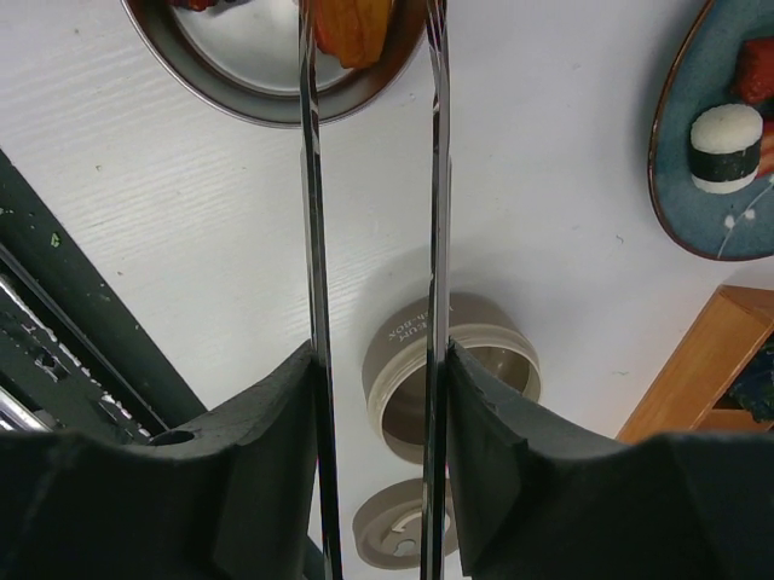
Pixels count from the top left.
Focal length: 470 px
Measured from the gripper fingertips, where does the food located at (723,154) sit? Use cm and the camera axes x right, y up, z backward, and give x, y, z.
18.4, 9.1, -10.3

